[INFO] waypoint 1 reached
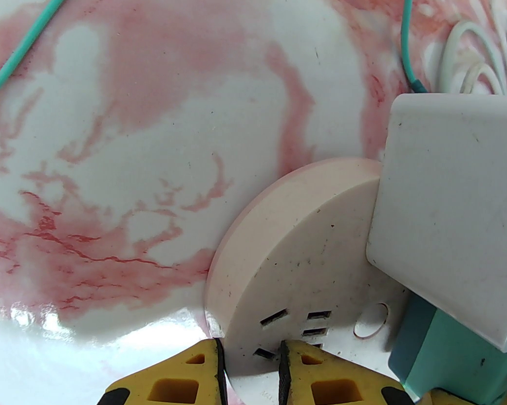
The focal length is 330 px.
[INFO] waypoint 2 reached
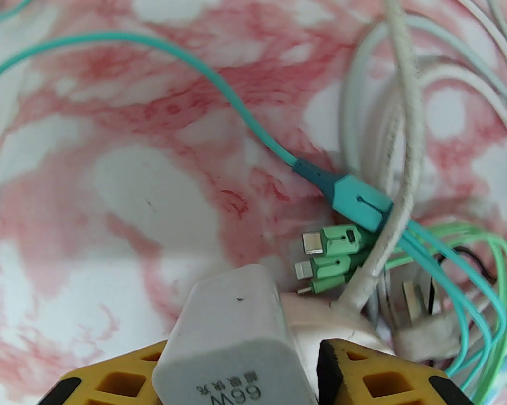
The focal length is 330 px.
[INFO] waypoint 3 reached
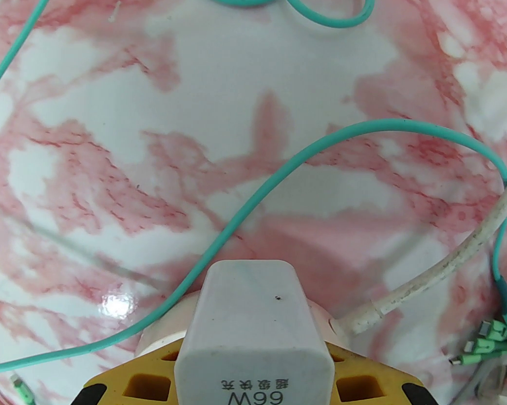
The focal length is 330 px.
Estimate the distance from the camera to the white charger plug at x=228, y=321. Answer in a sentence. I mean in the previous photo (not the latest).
Its depth is about 6.4 centimetres.
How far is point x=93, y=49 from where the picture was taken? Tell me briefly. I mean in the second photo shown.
Looks like 11.2 centimetres.
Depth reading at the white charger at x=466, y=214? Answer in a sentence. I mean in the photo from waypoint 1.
It's roughly 5.9 centimetres from the lens.
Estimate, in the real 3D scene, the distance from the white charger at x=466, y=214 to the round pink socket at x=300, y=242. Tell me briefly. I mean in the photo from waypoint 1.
Best guess: 4.1 centimetres.
